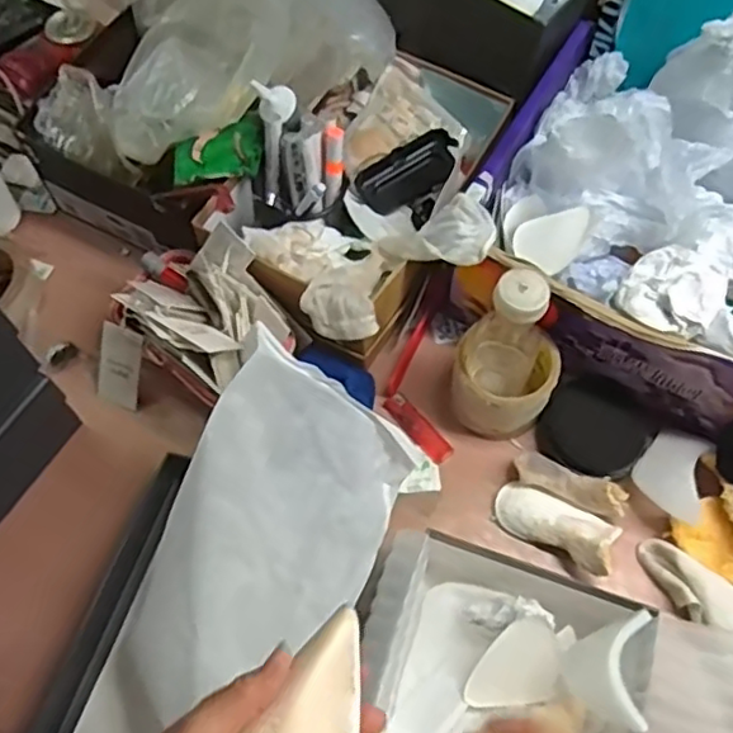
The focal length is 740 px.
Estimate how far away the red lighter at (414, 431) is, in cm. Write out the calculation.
Endpoints: (388, 396), (447, 458)
True size ≈ 7.9 cm
Size in pixels = √((447 − 388)² + (458 − 396)²) = 86 px
Distance = focal length × true size ÷ size in pixels = 740 × 7.9 ÷ 86 = 68.0 cm
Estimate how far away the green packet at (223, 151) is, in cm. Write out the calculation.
Endpoints: (174, 147), (263, 147)
True size ≈ 8.2 cm
Size in pixels = 263 − 174 = 89 px
Distance = focal length × true size ÷ size in pixels = 740 × 8.2 ÷ 89 = 68.2 cm
